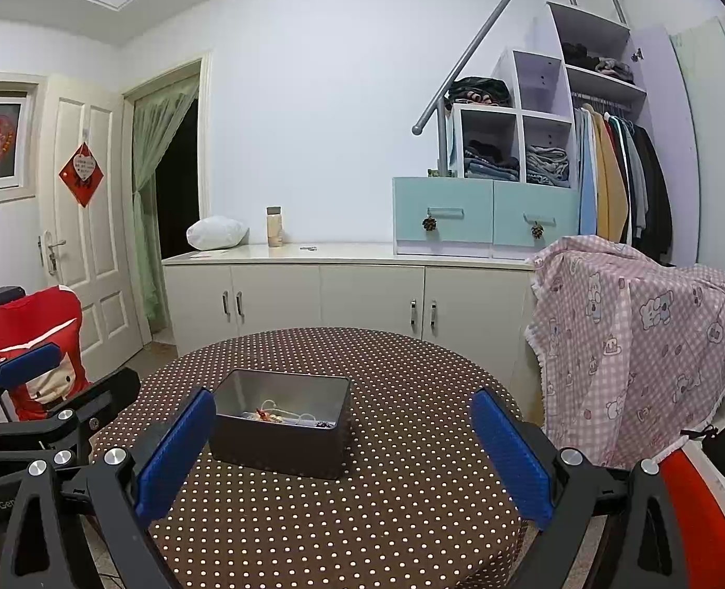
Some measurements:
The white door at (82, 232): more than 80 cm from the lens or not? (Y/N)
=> Y.
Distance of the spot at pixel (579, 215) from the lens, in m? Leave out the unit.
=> 1.005
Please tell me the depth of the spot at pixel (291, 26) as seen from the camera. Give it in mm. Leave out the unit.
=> 1302
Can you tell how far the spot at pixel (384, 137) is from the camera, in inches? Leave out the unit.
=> 55.6
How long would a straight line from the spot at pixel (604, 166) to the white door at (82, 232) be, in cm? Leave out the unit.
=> 265.3
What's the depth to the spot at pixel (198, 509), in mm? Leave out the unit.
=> 218
